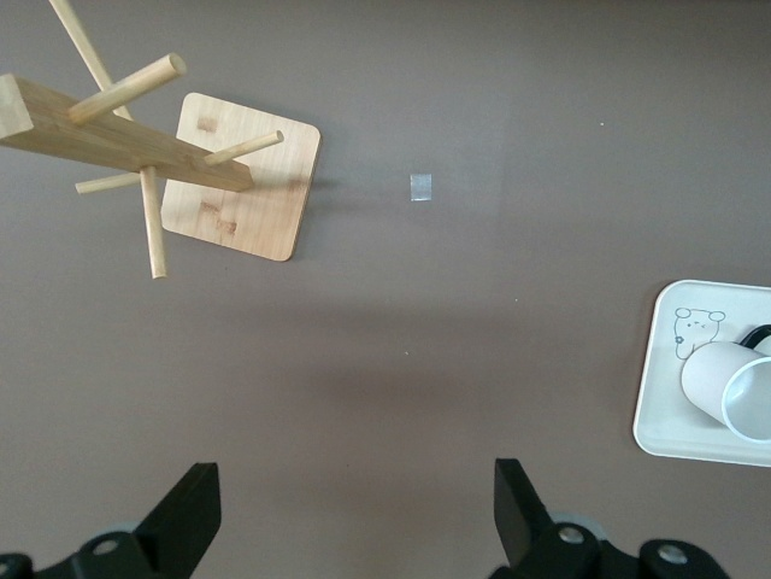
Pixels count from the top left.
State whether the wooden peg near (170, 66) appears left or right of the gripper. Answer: The lateral correction needed for the wooden peg near (170, 66) is to the left.
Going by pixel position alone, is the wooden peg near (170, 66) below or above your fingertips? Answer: The wooden peg near (170, 66) appears above the fingertips in the picture.
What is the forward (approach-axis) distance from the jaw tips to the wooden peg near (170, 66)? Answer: The gripper's remaining advance to be level with the wooden peg near (170, 66) is 2 in.
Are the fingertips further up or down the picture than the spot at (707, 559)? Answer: In the picture, the fingertips appear further up.
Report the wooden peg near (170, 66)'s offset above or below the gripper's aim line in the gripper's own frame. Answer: The TCP, moving up or down in the gripper frame to center on the wooden peg near (170, 66), needs to go 6 in up.
